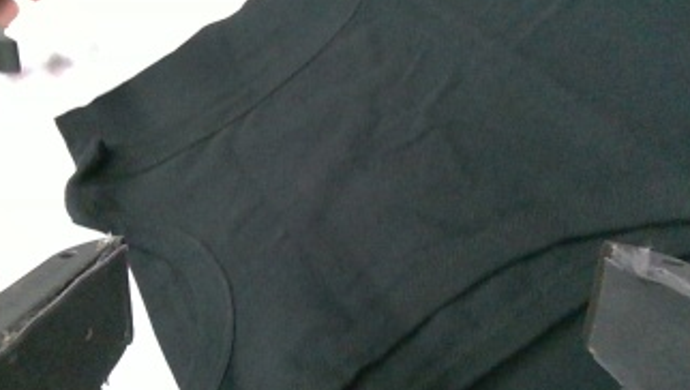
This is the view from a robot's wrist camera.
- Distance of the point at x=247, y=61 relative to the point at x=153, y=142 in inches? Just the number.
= 3.1
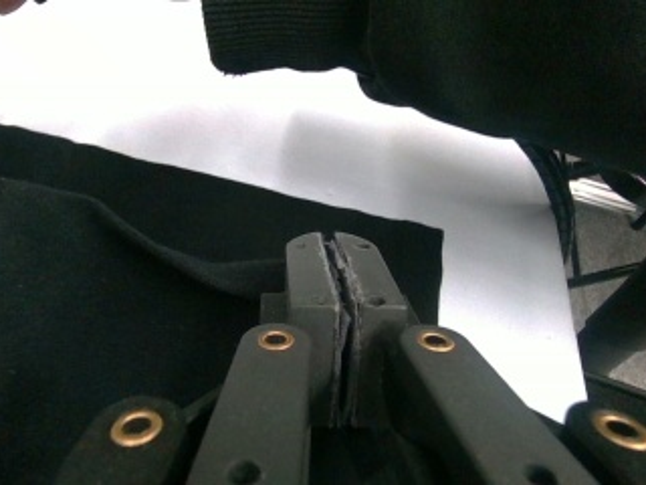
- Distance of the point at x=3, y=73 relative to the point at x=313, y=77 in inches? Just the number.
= 6.8
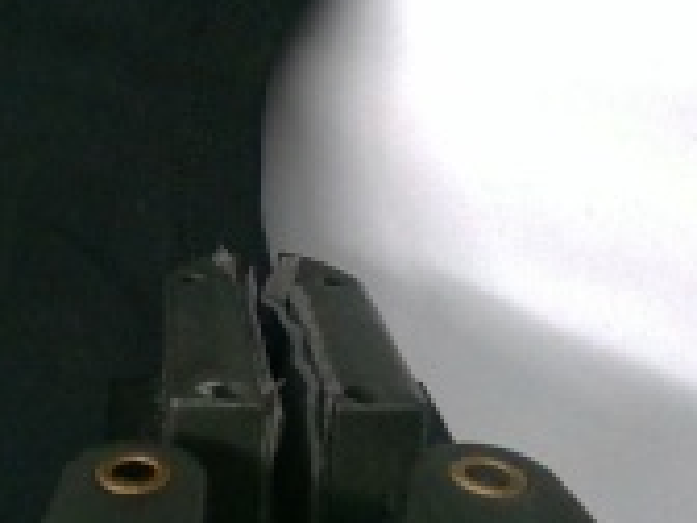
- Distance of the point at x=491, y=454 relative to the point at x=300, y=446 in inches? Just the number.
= 0.7
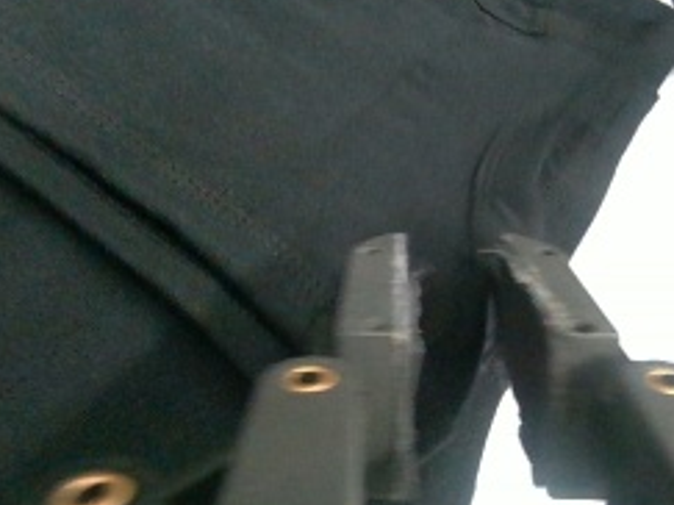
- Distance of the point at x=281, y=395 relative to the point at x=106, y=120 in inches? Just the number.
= 3.3
